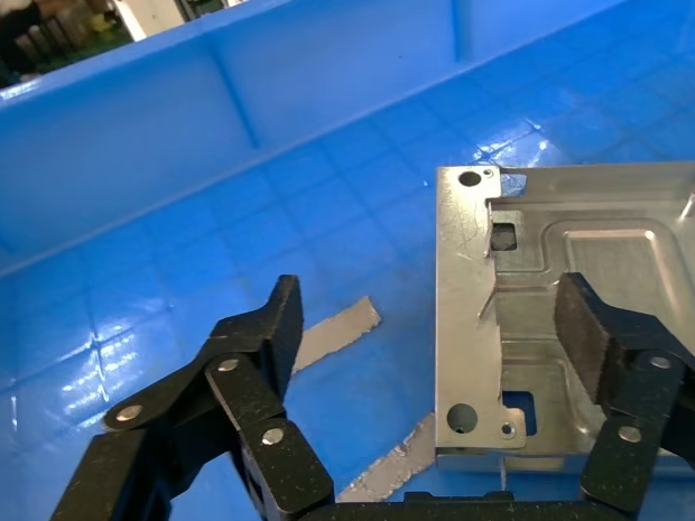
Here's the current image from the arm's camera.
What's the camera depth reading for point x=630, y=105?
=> 14.1 inches.
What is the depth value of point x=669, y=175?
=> 10.7 inches.
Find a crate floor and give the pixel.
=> x=253, y=239
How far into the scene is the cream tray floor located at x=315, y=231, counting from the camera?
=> Cream tray floor not found.
